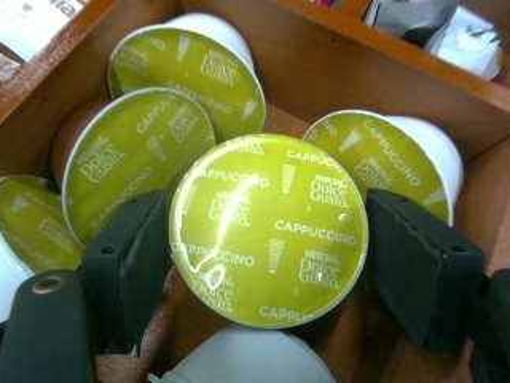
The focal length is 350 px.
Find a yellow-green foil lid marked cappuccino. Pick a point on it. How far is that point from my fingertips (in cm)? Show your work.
Where the fingertips would meet: pixel (262, 214), depth ≈ 11.4 cm
Yellow-green foil lid marked cappuccino: pixel (268, 229), depth ≈ 8.1 cm
Forward = object depth - fingertip depth = 8.1 - 11.4 = -3.3 cm
Right of the fingertips ≈ -0.1 cm
Down from the fingertips ≈ 0.1 cm
Distance = sqrt(forward^2 + right^2 + down^2) = sqrt((-3.3)^2 + (-0.1)^2 + 0.1^2) = 3.3 cm
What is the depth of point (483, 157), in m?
0.11
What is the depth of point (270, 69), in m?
0.13
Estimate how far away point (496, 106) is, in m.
0.09
